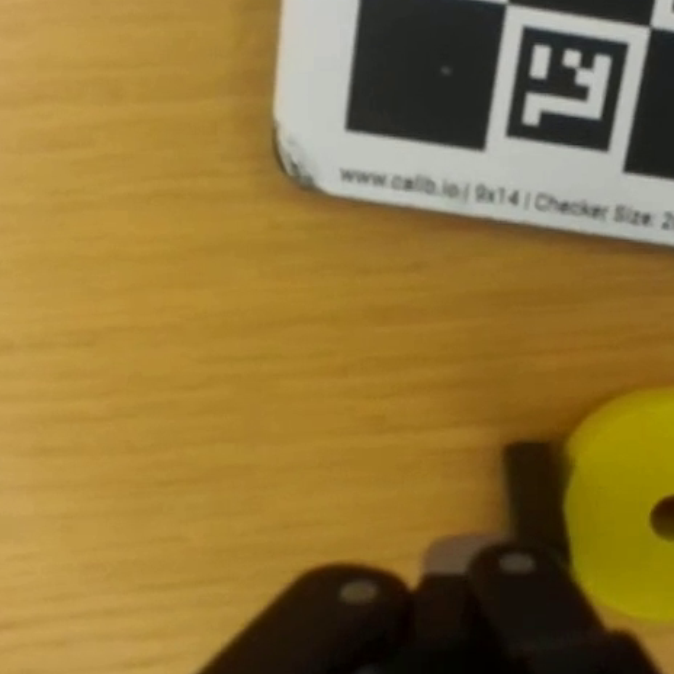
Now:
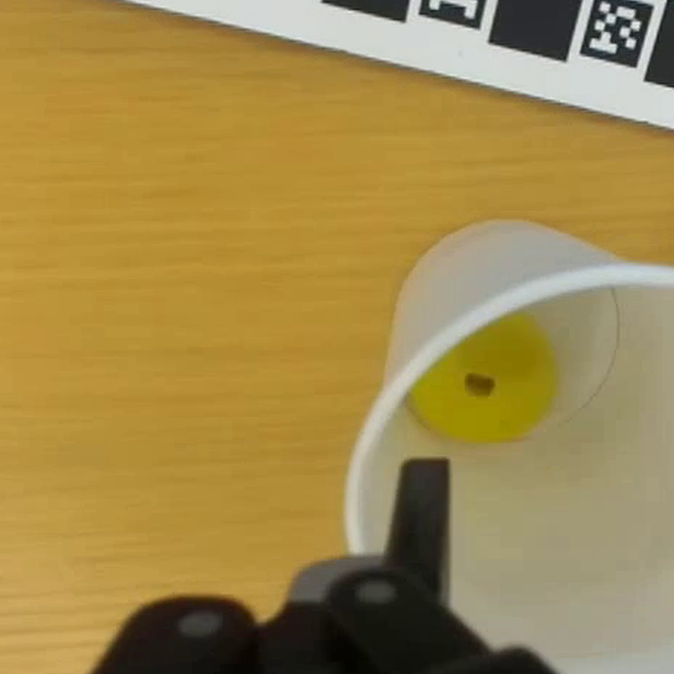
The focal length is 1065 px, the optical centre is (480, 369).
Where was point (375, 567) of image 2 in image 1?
on the gripper
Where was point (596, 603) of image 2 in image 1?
out of view
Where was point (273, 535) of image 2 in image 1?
out of view
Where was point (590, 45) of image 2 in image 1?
out of view
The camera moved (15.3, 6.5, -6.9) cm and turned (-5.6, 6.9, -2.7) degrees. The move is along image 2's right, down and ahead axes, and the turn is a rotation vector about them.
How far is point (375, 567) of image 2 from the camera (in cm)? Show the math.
Match in image 1: it moves with the camera, so can't triangulate
Depth by eye ≈ 12.3 cm
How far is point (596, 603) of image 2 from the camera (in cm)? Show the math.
Match in image 1: out of view, so can't triangulate
Depth by eye ≈ 22.3 cm
